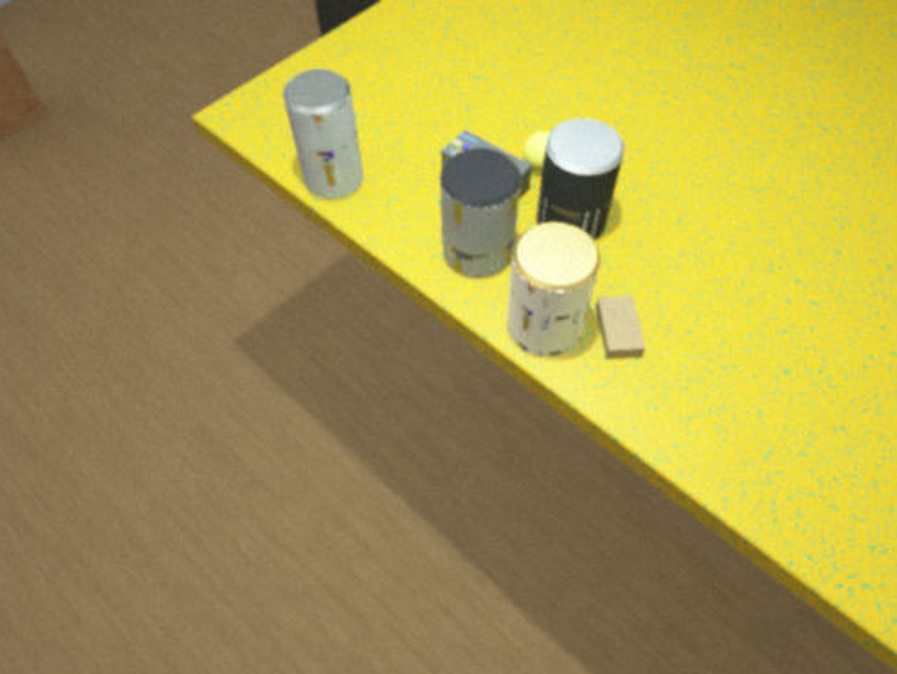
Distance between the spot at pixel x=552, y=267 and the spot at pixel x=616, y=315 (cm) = 12
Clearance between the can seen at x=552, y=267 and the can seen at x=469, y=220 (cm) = 4
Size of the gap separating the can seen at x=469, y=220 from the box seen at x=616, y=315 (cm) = 10
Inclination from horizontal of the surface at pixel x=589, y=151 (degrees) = 0
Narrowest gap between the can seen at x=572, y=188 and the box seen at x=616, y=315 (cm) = 7
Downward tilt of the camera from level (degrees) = 57
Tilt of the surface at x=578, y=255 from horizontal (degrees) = 0
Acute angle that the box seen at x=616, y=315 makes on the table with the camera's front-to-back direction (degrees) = 2
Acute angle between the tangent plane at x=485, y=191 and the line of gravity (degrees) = 88
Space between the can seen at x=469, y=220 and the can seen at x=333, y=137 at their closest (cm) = 12
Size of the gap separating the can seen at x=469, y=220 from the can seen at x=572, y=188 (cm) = 3
